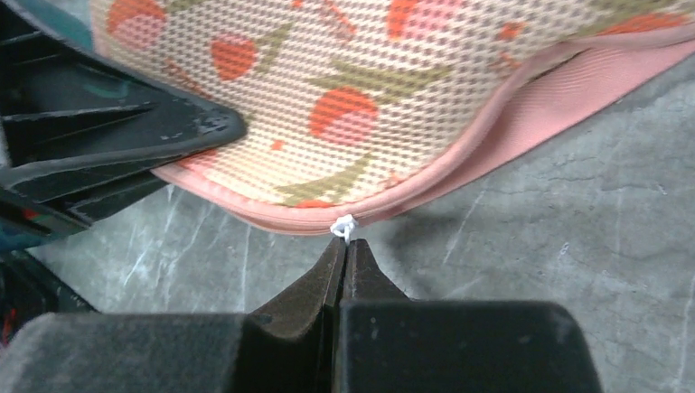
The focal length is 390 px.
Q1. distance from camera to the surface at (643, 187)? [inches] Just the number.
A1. 4.4

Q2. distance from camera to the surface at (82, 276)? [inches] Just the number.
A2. 12.9

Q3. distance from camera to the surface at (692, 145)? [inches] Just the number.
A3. 4.2

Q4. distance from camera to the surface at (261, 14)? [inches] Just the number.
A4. 5.9

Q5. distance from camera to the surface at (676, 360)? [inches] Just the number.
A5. 4.1

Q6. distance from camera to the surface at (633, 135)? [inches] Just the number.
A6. 4.5

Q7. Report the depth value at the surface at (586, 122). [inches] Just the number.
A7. 4.8

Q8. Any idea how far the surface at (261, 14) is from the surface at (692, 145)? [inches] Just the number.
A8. 5.8

